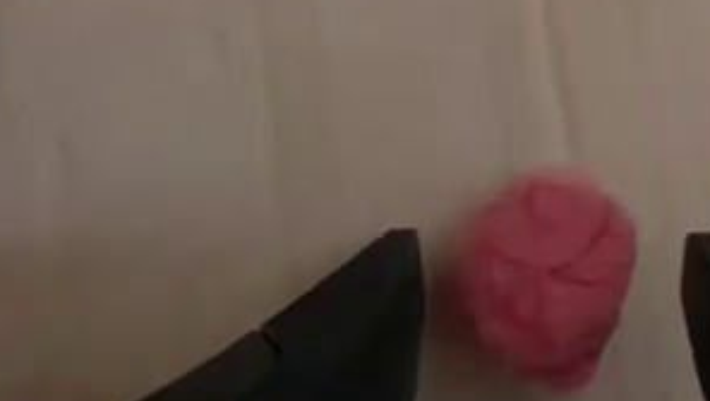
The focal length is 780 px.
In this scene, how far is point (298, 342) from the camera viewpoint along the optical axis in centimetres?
7.5

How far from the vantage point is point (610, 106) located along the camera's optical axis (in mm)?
122

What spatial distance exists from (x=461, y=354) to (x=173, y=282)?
0.130 feet

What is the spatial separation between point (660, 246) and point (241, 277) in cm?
6.5

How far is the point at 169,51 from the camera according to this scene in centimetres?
10.7

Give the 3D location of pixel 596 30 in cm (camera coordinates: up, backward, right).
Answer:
(2.8, -12.3, 4.0)

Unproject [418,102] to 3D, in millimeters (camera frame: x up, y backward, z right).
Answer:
(14, -114, 9)

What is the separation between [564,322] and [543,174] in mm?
29

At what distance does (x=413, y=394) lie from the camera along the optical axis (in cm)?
10.6

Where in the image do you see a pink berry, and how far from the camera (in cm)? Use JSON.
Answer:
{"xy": [548, 277], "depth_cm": 9.7}

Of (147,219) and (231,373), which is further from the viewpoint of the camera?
(147,219)

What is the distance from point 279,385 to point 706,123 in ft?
0.304

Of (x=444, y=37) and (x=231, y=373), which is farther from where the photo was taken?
(x=444, y=37)

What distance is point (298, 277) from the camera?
0.107m

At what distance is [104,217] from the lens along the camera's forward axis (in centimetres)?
10.2

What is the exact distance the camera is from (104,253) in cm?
10.2

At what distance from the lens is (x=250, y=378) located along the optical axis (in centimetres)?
6.9
